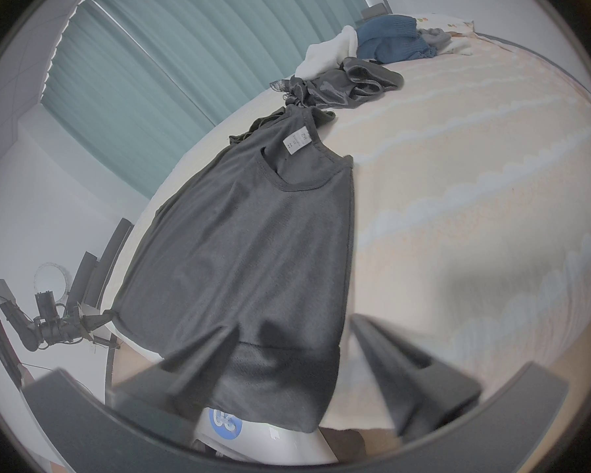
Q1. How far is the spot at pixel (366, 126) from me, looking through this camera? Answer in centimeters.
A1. approximately 16.4 cm

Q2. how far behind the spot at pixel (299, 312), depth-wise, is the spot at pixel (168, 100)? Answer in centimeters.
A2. approximately 98.1 cm

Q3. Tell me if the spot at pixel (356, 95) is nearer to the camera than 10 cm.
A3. no

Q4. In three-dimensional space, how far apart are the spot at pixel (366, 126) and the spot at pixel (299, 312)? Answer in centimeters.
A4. approximately 19.8 cm

